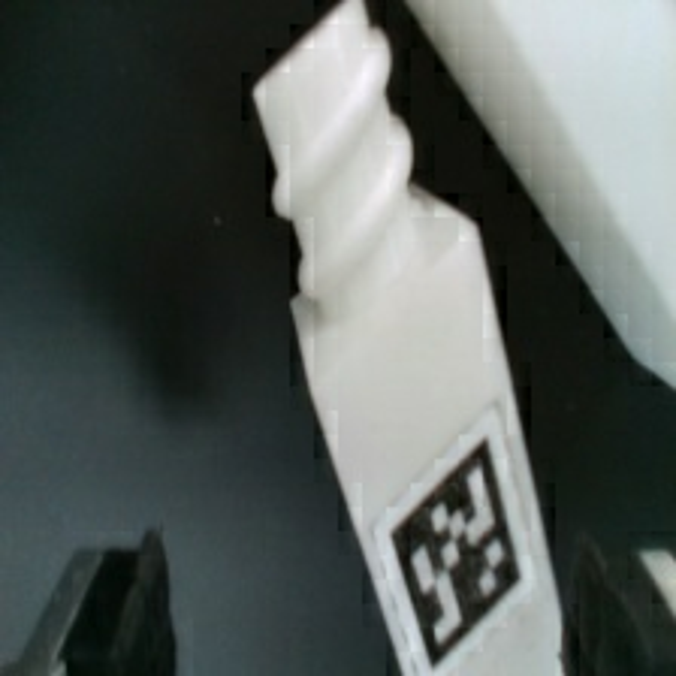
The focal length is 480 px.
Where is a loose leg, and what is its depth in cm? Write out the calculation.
Location: (387, 333)
Opposite edges: (307, 370), (499, 328)
Span in pixels = sqrt((499 - 307)^2 + (370 - 328)^2) = 197 px
Actual span: about 3.4 cm
Distance from the camera = focal length * actual span / span in pixels = 480 * 3.4 / 197 = 8.3 cm
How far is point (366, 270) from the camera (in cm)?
8.2
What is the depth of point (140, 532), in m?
0.105
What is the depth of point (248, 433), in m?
0.106
